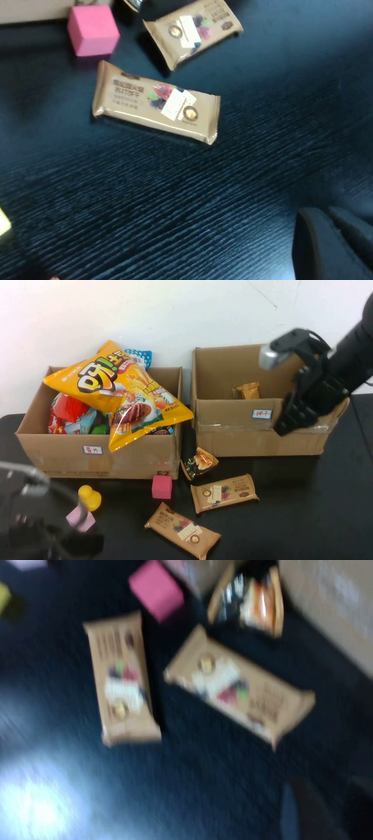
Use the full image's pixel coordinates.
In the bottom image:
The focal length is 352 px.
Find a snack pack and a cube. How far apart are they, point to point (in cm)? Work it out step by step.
Snack pack: at (250, 600), depth: about 34.5 cm
Cube: at (155, 588), depth: about 36.0 cm
Gap in the image plane: about 9.5 cm
Depth gap = 36.0 - 34.5 = 1.5 cm
Distance = sqrt(gap in the image plane^2 + depth gap^2) = sqrt(9.5^2 + 1.5^2) = 9.6 cm
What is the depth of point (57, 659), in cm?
40.3
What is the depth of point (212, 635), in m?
0.374
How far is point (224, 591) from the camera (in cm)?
36.0
